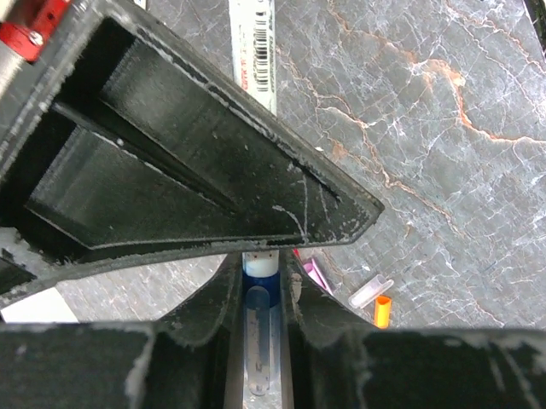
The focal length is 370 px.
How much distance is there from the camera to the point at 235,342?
78 mm

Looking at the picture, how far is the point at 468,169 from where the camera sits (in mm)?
248

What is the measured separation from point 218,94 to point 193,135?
1.3 centimetres

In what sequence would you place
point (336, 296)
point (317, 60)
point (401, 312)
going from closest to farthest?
point (317, 60)
point (401, 312)
point (336, 296)

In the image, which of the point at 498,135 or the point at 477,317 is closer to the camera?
the point at 498,135

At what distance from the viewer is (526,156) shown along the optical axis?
0.755 feet

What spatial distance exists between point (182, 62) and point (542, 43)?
0.724 feet

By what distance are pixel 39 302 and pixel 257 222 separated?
2.209ft

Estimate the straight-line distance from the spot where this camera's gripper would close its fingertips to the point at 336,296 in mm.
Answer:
215

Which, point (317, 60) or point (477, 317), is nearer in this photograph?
point (317, 60)

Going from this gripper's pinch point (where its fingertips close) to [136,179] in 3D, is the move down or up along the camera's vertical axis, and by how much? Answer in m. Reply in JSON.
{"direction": "up", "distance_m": 0.025}

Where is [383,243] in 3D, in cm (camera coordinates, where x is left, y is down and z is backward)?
(-8.9, 3.1, -29.9)

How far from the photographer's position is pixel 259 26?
97mm

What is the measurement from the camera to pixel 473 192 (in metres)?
0.25

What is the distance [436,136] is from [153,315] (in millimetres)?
424

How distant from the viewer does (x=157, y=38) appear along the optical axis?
71 millimetres

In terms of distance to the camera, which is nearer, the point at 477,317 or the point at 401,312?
the point at 477,317

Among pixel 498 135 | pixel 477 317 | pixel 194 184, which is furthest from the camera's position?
pixel 477 317

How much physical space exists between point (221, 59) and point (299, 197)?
23.9cm

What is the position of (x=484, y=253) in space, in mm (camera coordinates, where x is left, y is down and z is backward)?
(-152, 35, -266)

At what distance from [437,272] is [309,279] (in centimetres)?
22.2

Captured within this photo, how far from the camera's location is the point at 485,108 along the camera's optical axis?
0.23m

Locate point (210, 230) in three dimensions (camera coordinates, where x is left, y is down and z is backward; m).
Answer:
(0.016, 0.007, -0.096)

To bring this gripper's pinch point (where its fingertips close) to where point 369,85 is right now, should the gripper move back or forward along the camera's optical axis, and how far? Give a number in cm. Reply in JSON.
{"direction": "forward", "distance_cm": 10.6}

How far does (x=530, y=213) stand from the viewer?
0.795 ft

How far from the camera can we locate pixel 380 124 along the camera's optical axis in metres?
0.26

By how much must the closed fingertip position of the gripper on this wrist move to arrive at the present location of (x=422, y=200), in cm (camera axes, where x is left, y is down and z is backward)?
(-11.4, -2.2, -12.2)
